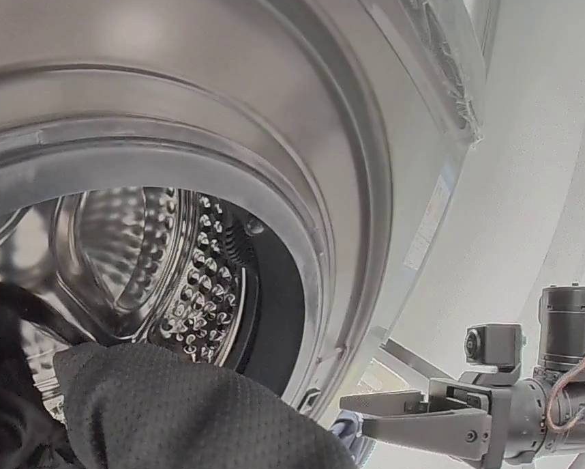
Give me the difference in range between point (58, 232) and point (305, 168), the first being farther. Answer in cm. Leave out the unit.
15.1
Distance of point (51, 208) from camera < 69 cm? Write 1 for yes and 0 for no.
1
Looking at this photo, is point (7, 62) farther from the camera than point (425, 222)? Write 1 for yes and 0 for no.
0
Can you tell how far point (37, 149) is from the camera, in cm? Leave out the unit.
8.1
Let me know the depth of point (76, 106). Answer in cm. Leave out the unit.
9.0
